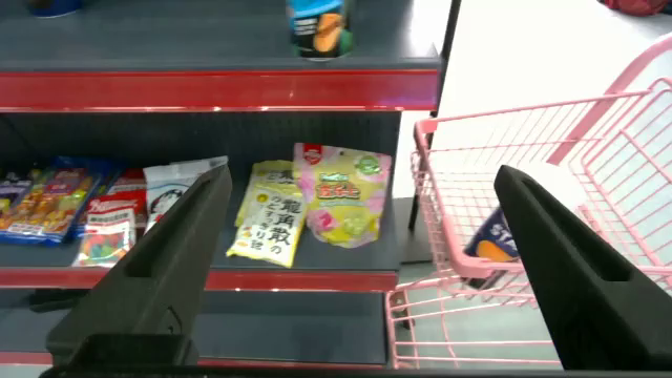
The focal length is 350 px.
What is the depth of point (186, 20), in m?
0.440
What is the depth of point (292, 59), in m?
0.350
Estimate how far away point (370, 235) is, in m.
0.674
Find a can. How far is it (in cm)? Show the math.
Pixel: (318, 16)
Opposite edges: (291, 30), (350, 30)
Span in the image = 350 − 291 = 59 px
Actual span ≈ 5.6 cm
Depth = focal length × actual span ÷ span in the image = 350 × 5.6 ÷ 59 = 33.2 cm
